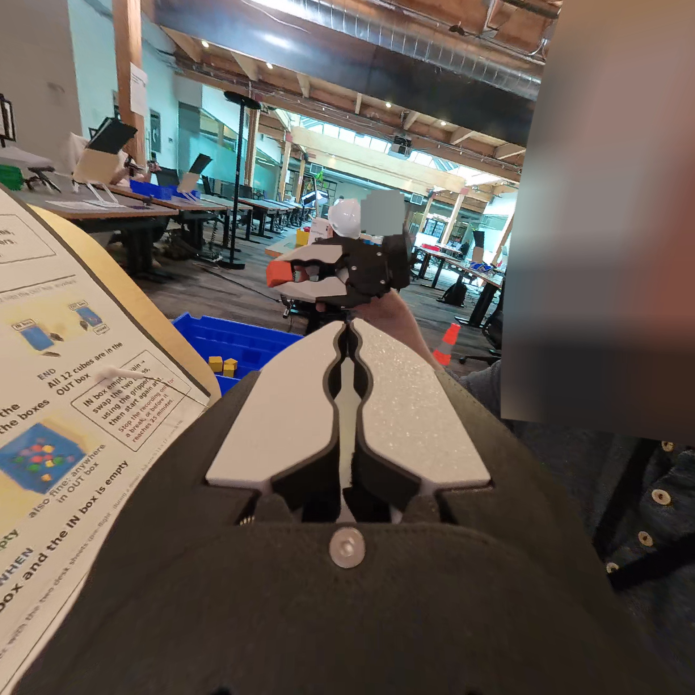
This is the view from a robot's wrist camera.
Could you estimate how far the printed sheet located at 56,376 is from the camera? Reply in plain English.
From the lens, the printed sheet located at 56,376 is about 192mm away.
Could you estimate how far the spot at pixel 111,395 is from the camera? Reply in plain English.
From the lens, the spot at pixel 111,395 is about 217mm away.
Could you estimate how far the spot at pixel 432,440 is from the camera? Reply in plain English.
From the lens, the spot at pixel 432,440 is about 72mm away.
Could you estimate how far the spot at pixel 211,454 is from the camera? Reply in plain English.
From the lens, the spot at pixel 211,454 is about 68mm away.
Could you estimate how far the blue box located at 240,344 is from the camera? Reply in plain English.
From the lens, the blue box located at 240,344 is about 651mm away.
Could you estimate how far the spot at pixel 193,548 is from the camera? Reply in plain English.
From the lens, the spot at pixel 193,548 is about 49mm away.
